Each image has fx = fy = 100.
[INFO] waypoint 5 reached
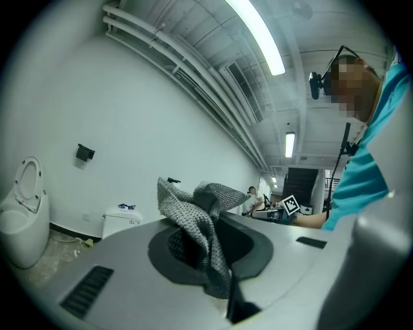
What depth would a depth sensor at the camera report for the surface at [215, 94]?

I'd say 1.34 metres.

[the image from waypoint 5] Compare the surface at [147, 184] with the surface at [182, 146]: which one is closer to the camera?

The surface at [147, 184] is closest.

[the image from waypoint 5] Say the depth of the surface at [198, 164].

Looks like 1.67 metres.

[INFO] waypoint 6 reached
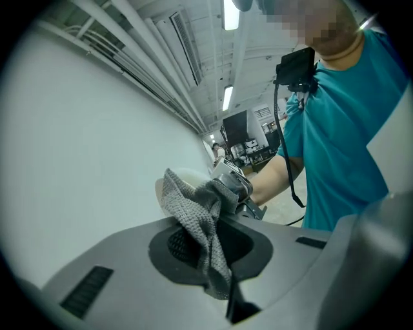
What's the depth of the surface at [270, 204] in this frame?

I'd say 1.68 metres.

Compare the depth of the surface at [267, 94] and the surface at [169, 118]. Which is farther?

Farther: the surface at [267, 94]

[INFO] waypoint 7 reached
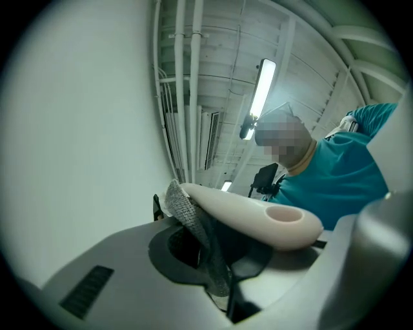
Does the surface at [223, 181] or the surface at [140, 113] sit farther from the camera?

My answer is the surface at [223, 181].

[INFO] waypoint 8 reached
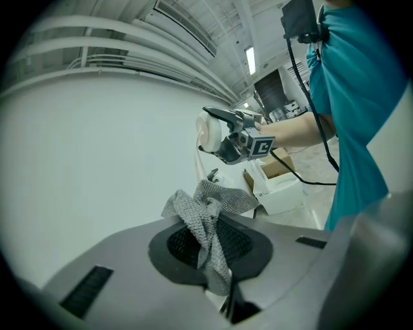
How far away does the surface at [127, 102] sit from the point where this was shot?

I'd say 0.60 metres.

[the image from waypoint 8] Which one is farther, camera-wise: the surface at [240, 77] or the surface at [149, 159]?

the surface at [240, 77]

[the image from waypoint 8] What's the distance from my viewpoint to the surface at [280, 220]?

Close to 1.07 metres.

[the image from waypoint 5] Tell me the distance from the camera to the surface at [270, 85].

The surface at [270, 85] sits about 1.09 metres away.

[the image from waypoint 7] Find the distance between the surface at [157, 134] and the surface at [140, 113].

That's roughly 0.46 metres.

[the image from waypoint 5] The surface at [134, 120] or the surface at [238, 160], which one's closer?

Going with the surface at [134, 120].

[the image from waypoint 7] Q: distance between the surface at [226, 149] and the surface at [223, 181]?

About 1.19 metres.

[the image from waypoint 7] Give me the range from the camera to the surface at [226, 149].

Roughly 2.01 metres.

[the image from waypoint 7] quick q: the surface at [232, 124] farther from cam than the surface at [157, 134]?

Yep

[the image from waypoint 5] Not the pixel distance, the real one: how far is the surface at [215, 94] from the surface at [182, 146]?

I get 0.99 metres.

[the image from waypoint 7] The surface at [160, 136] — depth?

It's roughly 1.31 metres from the lens.

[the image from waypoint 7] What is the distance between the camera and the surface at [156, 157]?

1.25 metres from the camera.

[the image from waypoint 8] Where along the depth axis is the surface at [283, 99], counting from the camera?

It's 3.05 metres away.

